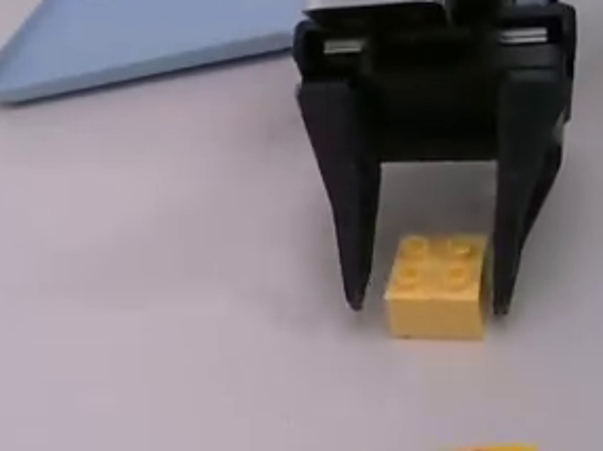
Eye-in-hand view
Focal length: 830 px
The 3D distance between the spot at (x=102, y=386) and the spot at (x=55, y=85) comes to 27.9 centimeters.
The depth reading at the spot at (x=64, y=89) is 52.9 centimeters.
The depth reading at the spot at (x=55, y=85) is 52.6 centimeters.
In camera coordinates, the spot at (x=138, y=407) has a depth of 29.2 centimeters.
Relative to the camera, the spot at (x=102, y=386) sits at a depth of 30.6 centimeters.
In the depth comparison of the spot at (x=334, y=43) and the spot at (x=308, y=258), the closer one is the spot at (x=334, y=43).
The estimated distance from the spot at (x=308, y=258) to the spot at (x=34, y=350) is 11.7 centimeters.
